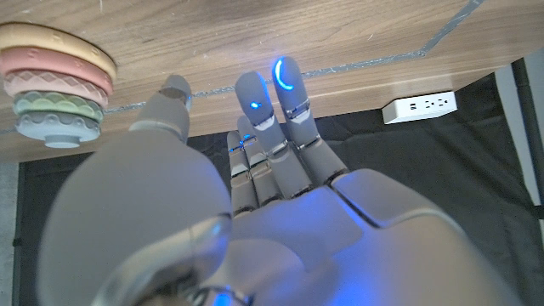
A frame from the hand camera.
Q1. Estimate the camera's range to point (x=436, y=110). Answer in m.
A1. 0.468 meters.

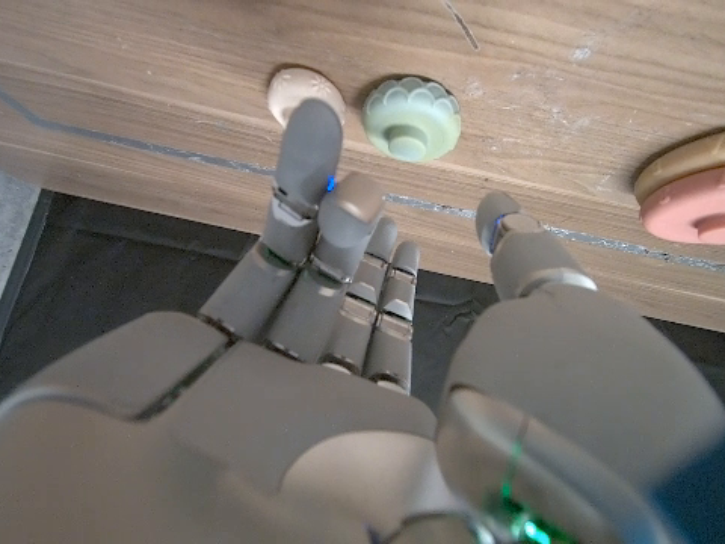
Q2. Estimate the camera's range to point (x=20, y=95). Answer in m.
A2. 0.306 meters.

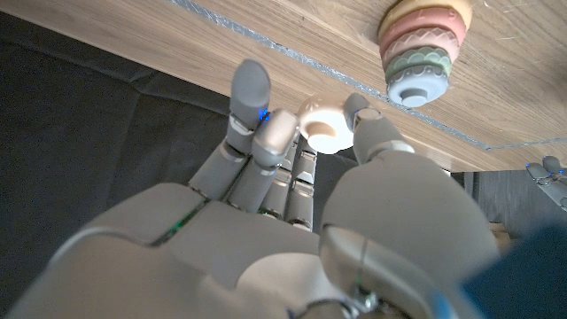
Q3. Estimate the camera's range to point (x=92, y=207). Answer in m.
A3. 0.417 meters.

